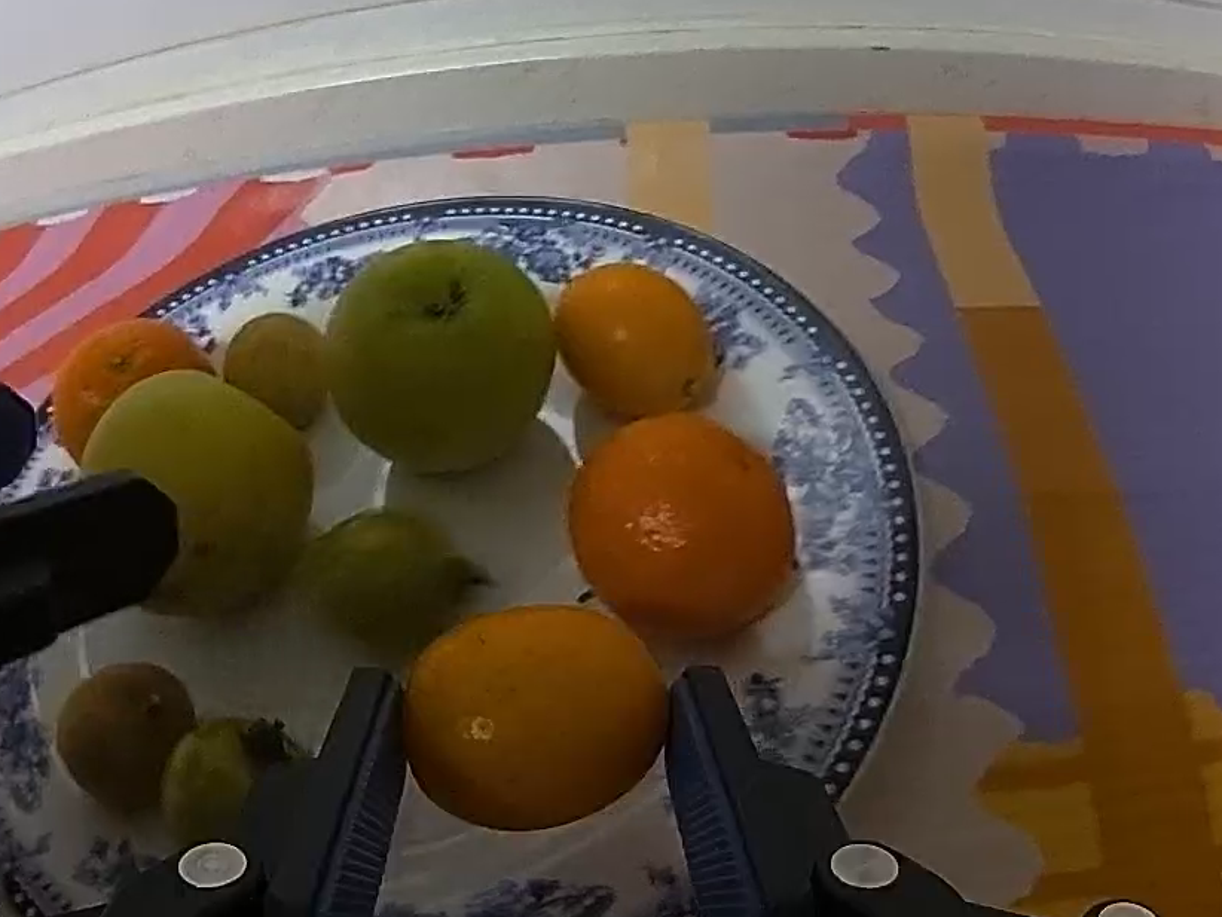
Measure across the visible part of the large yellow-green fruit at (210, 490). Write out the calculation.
Real size ≈ 4.8 cm
Endpoints: (155, 376), (262, 597)
Size in the image = √((262 − 155)² + (597 − 376)²) = 246 px
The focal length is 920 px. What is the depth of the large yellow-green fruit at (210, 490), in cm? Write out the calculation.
Depth = focal length × real size ÷ size in the image = 920 × 4.8 ÷ 246 = 18.0 cm
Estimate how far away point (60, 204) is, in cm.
31.3
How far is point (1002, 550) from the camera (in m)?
0.170
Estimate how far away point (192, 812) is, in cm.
13.4
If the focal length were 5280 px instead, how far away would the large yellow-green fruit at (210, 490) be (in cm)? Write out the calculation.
Depth = focal length × real size ÷ size in the image = 5280 × 4.8 ÷ 246 = 103.0 cm
